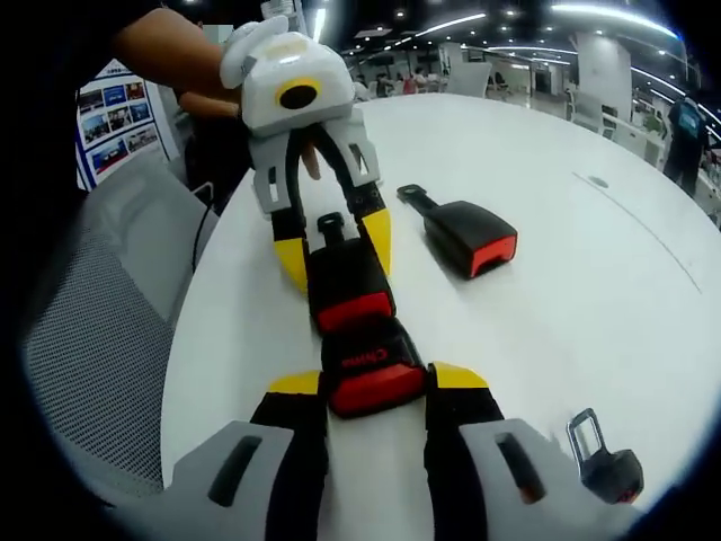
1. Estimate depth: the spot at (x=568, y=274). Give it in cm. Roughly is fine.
14 centimetres
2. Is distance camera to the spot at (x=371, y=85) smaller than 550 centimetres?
yep
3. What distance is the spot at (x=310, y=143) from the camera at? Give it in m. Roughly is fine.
0.19 metres
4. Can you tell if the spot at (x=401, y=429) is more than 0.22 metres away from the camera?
nope
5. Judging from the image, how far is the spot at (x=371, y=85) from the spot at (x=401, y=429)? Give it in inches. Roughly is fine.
203 inches
